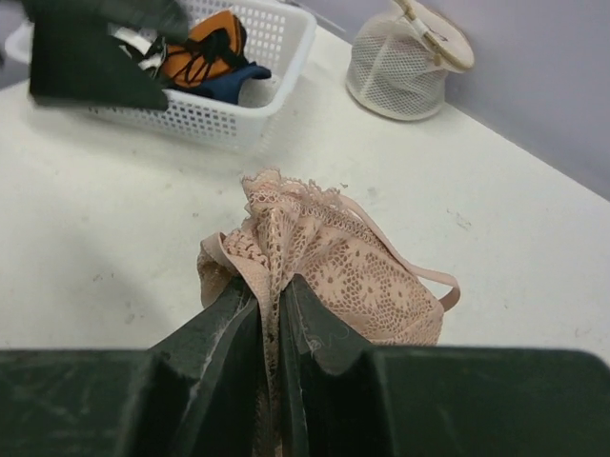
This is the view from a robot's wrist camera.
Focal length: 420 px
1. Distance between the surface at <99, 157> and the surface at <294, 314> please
50.9 cm
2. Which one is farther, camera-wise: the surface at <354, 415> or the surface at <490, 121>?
the surface at <490, 121>
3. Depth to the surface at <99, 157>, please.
52.0 cm
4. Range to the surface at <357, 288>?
17.0 cm
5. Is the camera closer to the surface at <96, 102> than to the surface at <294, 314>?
no
